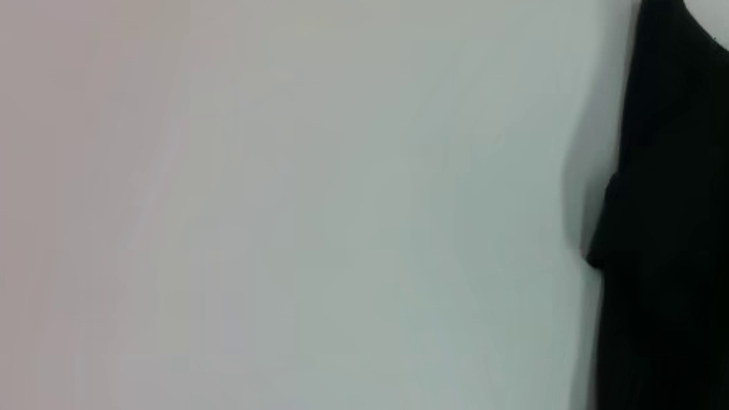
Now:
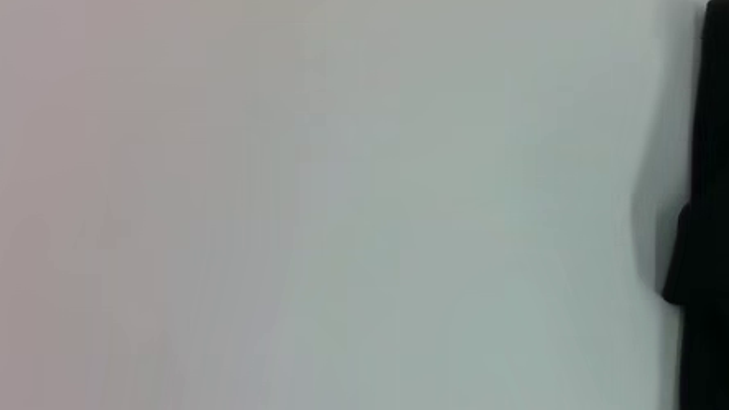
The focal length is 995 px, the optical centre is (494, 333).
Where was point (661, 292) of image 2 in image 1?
[585, 256]
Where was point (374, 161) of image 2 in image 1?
[323, 98]
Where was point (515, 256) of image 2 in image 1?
[451, 205]
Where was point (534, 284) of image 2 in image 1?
[468, 233]
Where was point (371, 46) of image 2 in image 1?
out of view
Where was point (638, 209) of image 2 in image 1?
[567, 174]
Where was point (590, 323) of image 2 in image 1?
[518, 276]
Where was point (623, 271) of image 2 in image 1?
[550, 231]
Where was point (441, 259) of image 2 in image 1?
[382, 200]
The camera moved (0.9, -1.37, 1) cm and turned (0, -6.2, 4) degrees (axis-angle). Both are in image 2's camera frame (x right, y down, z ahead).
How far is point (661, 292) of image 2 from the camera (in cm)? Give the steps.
In image 1: (585, 256)
Lens distortion: small
With the camera's turn undone = (585, 256) rotated by (0, 6.2, -4) degrees = (689, 245)
Parallax in y = 245 - 292 = -47 px
Pixels from centre = 245 - 333 = -88 px
Depth = (focal length · move down - pixels from centre · move ahead) / parallax = (995 · (-1.37) - (-88) · 1) / (-47) = (-1363.15 - (-88)) / (-47) = -1275.15 / (-47) = 27.1 cm
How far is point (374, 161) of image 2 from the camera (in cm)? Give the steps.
In image 1: (323, 98)
Lens distortion: small
With the camera's turn undone = (323, 98) rotated by (0, 6.2, -4) degrees = (416, 110)
Parallax in y = 110 - 161 = -51 px
Pixels from centre = 110 - 333 = -223 px
Depth = (focal length · move down - pixels from centre · move ahead) / parallax = (995 · (-1.37) - (-223) · 1) / (-51) = (-1363.15 - (-223)) / (-51) = -1140.15 / (-51) = 22.4 cm
